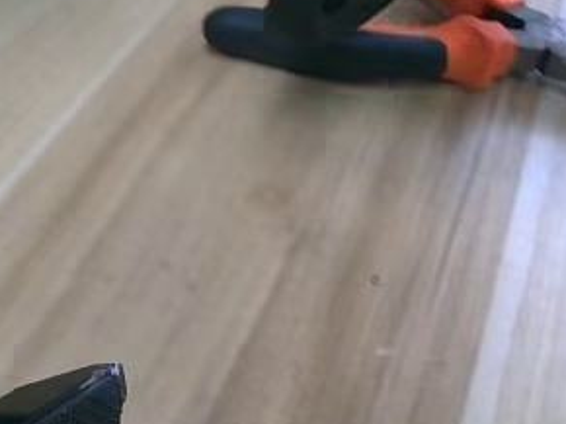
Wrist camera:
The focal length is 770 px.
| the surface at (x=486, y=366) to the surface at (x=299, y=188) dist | 7.7 cm |
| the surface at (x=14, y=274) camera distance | 20.0 cm |
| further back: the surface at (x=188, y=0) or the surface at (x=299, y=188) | the surface at (x=188, y=0) |
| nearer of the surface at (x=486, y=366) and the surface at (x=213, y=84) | the surface at (x=486, y=366) |
